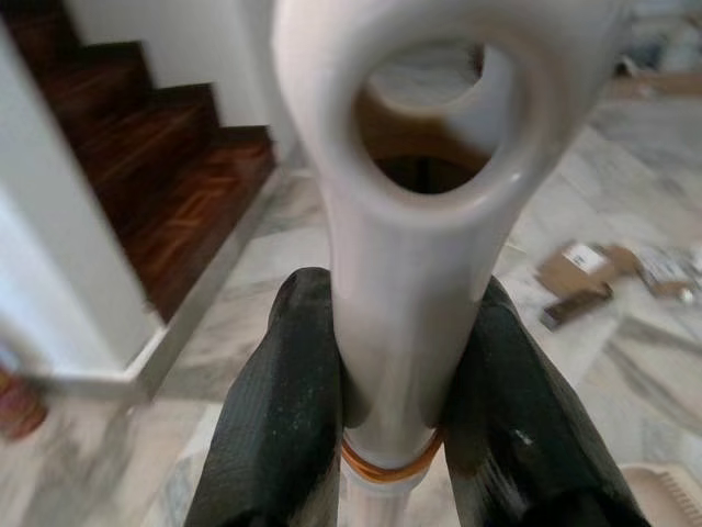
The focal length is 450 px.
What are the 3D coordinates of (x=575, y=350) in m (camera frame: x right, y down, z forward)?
(0.479, 0.192, 0.961)

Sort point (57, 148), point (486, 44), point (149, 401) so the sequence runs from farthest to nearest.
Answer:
point (149, 401), point (57, 148), point (486, 44)

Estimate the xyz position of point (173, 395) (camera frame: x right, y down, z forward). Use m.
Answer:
(-0.401, 0.298, 0.991)

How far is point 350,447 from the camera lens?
0.09m

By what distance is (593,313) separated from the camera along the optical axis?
1041 millimetres

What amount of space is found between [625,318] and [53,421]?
1.30 meters

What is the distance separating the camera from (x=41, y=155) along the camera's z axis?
76.6 cm

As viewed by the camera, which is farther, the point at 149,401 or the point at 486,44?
the point at 149,401

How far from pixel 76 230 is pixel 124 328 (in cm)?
22.5

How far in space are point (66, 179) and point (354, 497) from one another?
0.89 m

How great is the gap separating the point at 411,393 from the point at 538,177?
0.04 meters

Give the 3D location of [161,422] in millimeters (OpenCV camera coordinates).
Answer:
(-406, 338, 939)

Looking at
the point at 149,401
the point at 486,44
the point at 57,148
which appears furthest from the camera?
the point at 149,401

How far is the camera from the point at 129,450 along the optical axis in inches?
35.27

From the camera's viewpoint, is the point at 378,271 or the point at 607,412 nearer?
the point at 378,271

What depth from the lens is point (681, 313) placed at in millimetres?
1009

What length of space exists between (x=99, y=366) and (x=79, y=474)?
20.8 cm

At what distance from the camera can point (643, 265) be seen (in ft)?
3.64

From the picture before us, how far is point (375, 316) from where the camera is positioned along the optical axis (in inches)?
2.35

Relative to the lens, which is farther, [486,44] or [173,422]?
[173,422]

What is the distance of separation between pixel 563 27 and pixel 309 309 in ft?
0.17

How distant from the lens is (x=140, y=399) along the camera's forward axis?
3.197 ft

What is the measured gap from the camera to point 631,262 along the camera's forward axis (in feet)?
3.75
